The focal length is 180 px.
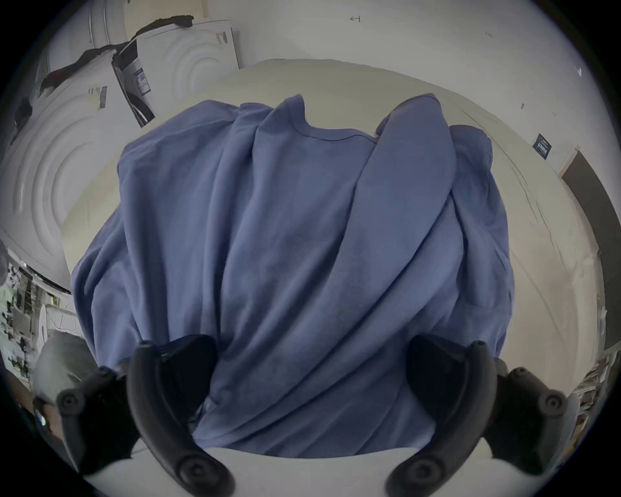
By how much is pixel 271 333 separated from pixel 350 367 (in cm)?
4.3

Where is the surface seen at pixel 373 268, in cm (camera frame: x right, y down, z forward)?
(3.2, 1.0, 9.0)

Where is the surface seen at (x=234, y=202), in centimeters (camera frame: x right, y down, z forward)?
(-5.1, -3.1, 11.4)

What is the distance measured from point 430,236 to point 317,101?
0.674 ft

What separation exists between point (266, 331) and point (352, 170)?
11.7cm

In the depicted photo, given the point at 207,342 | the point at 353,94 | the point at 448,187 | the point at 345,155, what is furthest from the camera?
the point at 353,94

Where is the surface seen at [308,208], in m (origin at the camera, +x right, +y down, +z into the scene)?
(-0.001, -0.026, 0.113)

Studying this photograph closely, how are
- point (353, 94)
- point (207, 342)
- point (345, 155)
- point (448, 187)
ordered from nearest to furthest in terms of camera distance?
point (207, 342)
point (448, 187)
point (345, 155)
point (353, 94)

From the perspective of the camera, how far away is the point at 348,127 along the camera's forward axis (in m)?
0.150

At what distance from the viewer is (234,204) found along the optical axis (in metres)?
0.113

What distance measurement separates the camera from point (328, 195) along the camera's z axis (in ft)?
0.377

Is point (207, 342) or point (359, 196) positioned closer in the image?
point (207, 342)

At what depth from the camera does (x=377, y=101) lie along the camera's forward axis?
186mm

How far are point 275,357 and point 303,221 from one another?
78 mm

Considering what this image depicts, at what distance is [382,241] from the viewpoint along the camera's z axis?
3.69 inches

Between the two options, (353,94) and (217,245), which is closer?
(217,245)

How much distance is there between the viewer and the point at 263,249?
0.343 feet

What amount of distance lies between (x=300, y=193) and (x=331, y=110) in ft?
0.433

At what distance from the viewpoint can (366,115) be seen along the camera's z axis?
16.4cm

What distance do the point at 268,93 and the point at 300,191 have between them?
214 mm

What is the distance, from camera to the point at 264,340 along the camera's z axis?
0.269ft

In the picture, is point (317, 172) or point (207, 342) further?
point (317, 172)

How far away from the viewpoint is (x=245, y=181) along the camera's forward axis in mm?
120
